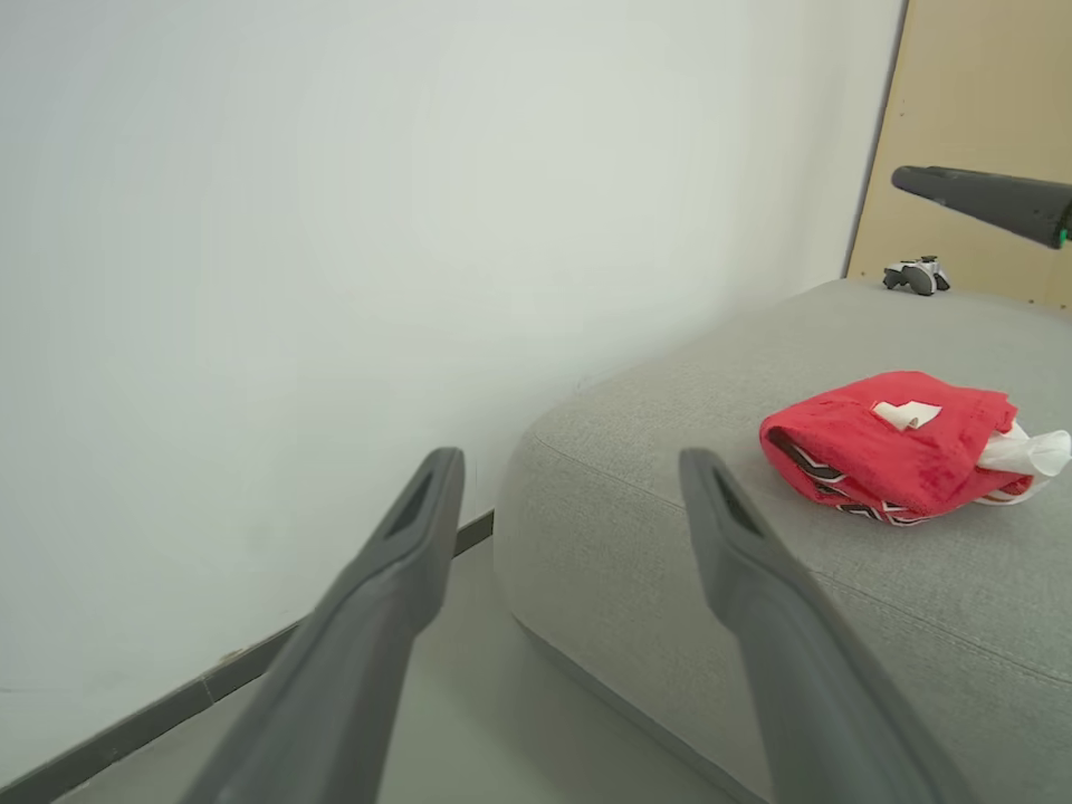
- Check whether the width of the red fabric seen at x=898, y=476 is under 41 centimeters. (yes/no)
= Yes
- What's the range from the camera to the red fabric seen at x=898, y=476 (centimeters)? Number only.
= 37.8
